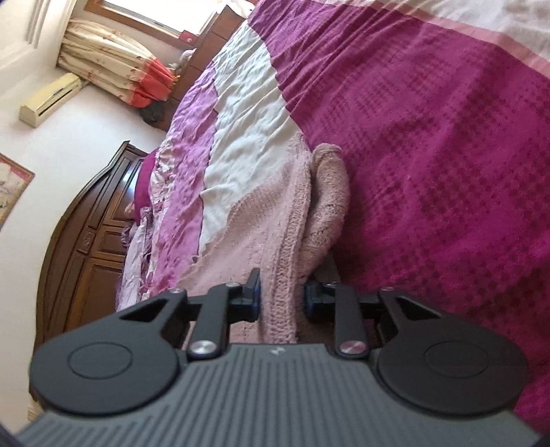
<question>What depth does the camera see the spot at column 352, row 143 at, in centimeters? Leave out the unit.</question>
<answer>19.3</answer>
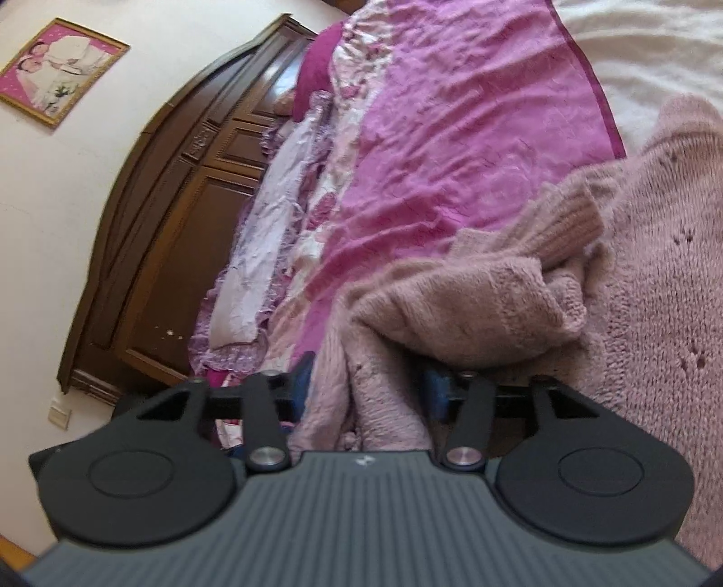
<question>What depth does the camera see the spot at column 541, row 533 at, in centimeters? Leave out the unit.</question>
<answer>3.5</answer>
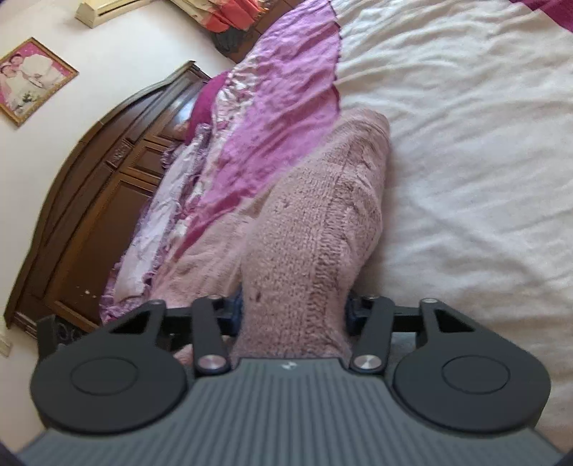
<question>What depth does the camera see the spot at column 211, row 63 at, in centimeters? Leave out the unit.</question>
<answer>196.7</answer>
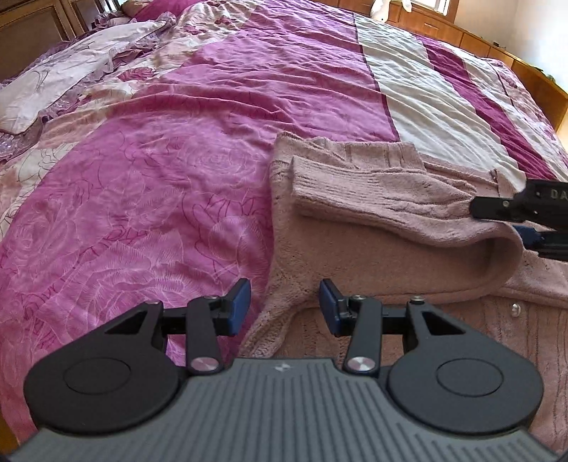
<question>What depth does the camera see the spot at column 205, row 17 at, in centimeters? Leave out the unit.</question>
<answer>75.6</answer>
